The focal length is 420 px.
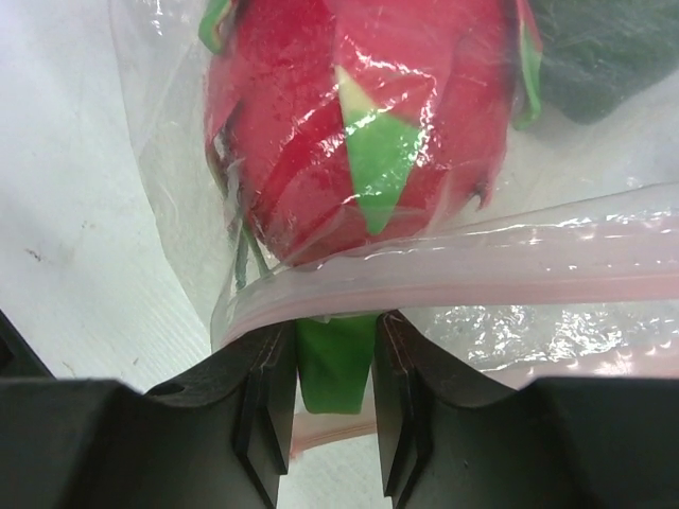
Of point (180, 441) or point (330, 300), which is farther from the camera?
point (330, 300)

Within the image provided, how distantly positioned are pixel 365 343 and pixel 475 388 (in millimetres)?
54

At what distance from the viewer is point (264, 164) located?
97mm

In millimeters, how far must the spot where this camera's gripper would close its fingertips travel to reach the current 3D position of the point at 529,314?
79

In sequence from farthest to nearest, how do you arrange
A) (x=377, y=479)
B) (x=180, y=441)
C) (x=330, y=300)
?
(x=377, y=479)
(x=330, y=300)
(x=180, y=441)

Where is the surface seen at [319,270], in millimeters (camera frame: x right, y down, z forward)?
(-4, 5, 106)

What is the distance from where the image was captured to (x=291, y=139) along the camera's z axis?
9.3cm

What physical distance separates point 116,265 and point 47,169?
0.200ft

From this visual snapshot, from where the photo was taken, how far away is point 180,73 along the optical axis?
0.646ft

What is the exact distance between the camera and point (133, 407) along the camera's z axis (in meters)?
0.042

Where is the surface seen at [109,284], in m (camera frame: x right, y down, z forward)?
(-0.113, 0.016, 0.206)

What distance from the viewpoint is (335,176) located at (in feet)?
0.300

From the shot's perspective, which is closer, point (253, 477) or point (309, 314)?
point (253, 477)

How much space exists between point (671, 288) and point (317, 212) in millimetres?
146

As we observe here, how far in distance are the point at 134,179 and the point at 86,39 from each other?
72 millimetres

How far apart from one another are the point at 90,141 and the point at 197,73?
0.064m

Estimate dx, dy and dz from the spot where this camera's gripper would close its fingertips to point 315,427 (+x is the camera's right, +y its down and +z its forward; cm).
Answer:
(-0.6, 5.2, 1.9)

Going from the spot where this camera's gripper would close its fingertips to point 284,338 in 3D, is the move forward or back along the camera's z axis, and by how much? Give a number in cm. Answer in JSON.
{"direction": "back", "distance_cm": 3.6}

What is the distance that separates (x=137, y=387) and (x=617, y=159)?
242mm

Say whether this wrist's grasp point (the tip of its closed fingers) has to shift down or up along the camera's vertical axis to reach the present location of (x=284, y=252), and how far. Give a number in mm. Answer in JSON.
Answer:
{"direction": "up", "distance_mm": 19}

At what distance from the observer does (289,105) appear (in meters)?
0.092

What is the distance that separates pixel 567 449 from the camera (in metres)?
0.032

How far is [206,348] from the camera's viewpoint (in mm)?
200

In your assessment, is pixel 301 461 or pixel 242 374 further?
pixel 301 461

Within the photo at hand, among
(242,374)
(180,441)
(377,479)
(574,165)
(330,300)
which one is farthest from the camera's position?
(377,479)

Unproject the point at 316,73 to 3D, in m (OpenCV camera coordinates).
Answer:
(-0.004, -0.038, 0.089)

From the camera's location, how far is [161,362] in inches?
8.04
